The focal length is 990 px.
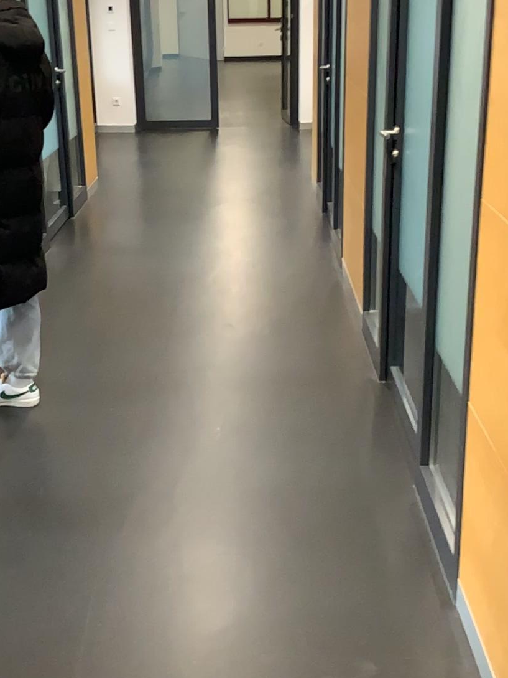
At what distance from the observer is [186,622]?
2.55m

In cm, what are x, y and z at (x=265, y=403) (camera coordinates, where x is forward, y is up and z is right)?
(386, -25, 5)

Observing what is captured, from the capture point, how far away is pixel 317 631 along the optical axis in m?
2.50

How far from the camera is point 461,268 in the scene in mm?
2386

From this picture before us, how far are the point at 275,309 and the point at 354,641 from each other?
2.65 meters

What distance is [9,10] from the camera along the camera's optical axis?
3390 mm

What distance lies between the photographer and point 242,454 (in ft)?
11.3

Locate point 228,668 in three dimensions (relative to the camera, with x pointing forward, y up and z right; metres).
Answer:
(2.37, -0.79, -0.06)

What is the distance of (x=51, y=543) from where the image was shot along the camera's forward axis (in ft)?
9.54

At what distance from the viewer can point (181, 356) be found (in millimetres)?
4365

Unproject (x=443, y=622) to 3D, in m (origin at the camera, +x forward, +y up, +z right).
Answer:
(2.51, -0.71, 0.48)

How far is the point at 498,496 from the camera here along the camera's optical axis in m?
2.12

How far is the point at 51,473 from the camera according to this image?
132 inches
